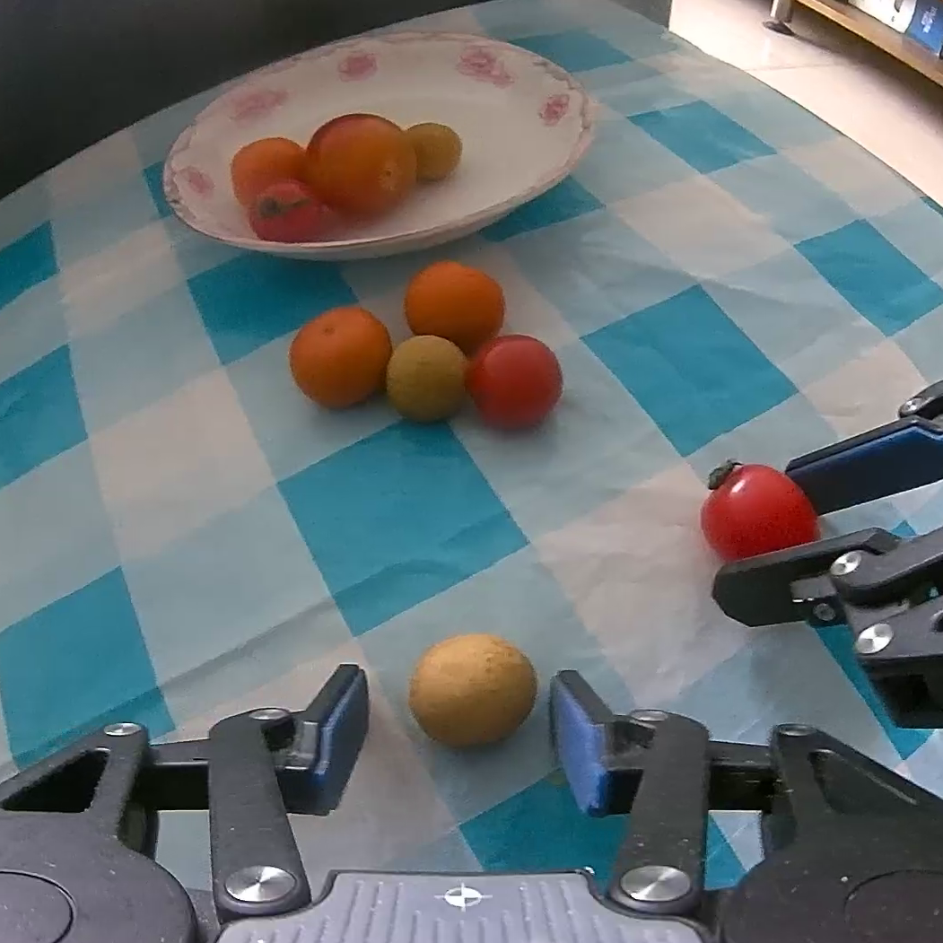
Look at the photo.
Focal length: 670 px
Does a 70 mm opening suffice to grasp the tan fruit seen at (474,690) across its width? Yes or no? yes
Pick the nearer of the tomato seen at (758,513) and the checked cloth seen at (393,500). Between the tomato seen at (758,513) and the checked cloth seen at (393,500), the one closer to the camera is the tomato.
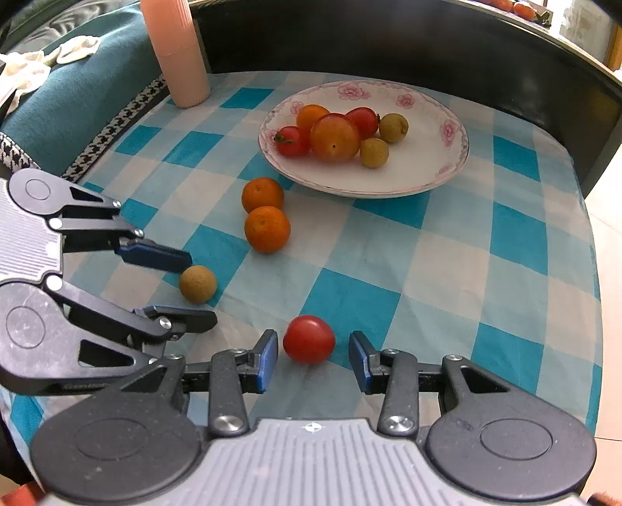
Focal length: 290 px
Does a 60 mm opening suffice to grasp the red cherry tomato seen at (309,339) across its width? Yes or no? yes
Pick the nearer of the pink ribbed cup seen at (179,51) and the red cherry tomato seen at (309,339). Between the pink ribbed cup seen at (179,51) and the red cherry tomato seen at (309,339), the one closer to the camera is the red cherry tomato.
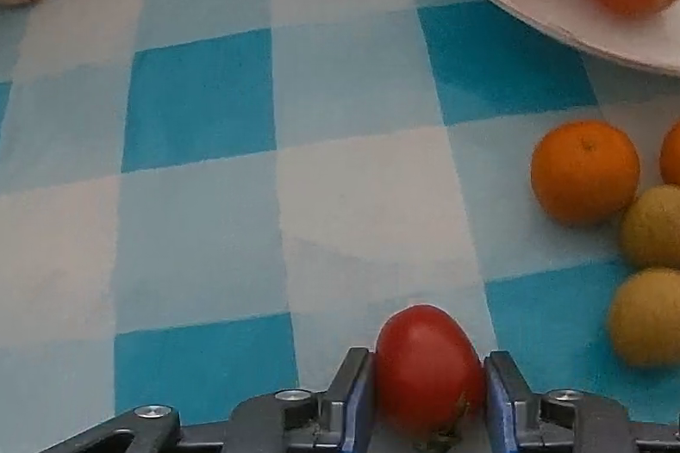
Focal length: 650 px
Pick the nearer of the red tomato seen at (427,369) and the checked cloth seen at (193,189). Between the red tomato seen at (427,369) and the checked cloth seen at (193,189), the one closer to the camera is the red tomato.
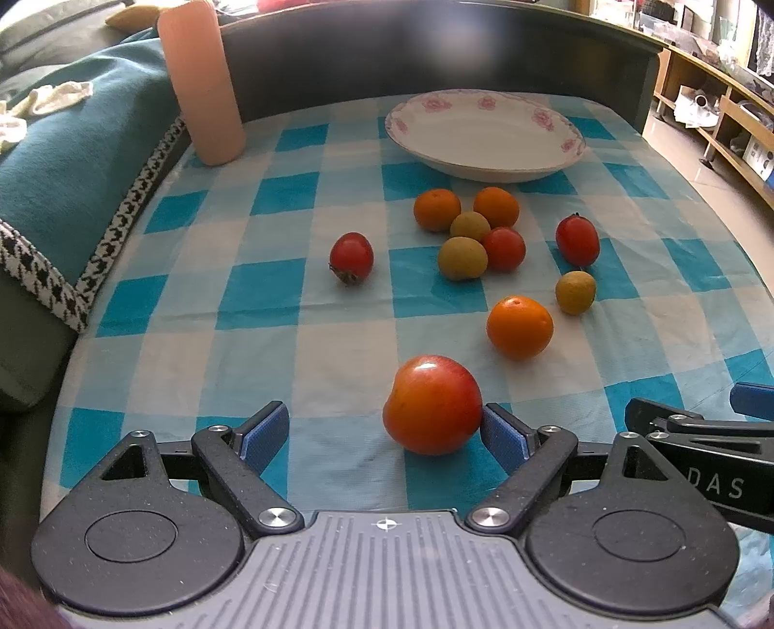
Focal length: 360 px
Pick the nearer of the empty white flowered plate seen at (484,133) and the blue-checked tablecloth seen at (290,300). Between the empty white flowered plate seen at (484,133) and the blue-checked tablecloth seen at (290,300), the one closer to the camera is the blue-checked tablecloth.
